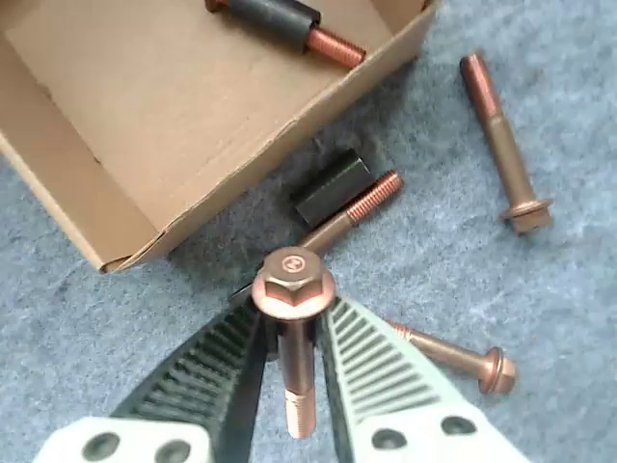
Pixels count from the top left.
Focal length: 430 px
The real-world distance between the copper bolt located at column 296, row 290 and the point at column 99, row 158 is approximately 144 millimetres.
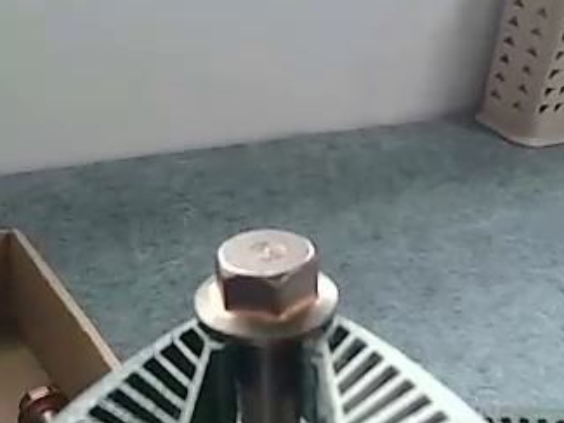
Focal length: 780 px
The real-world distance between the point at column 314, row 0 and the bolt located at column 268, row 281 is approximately 464 millimetres.
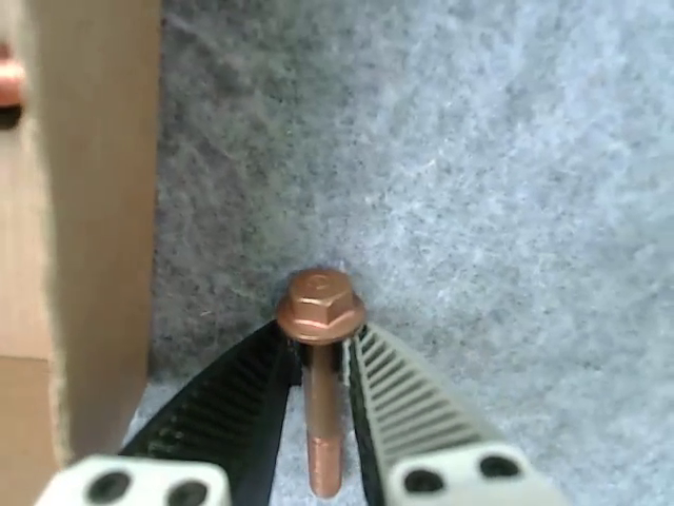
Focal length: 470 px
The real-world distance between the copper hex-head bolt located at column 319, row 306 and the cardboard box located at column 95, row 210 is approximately 51 millimetres.
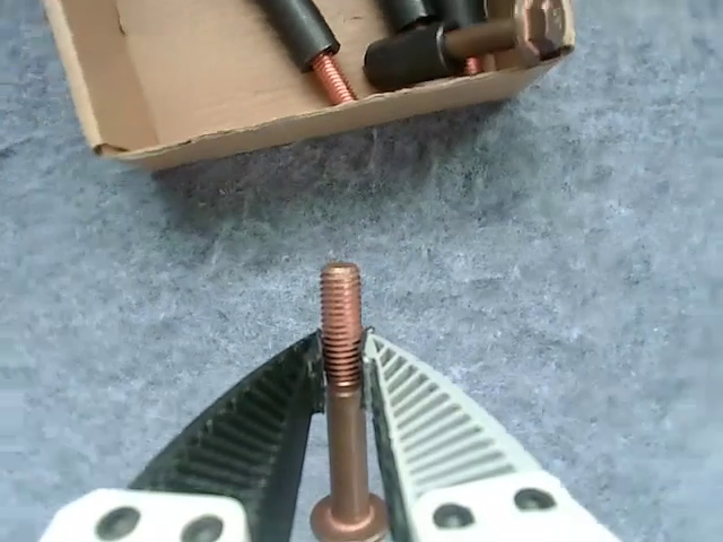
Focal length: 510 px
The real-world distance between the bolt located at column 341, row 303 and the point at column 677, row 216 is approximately 169 millimetres.
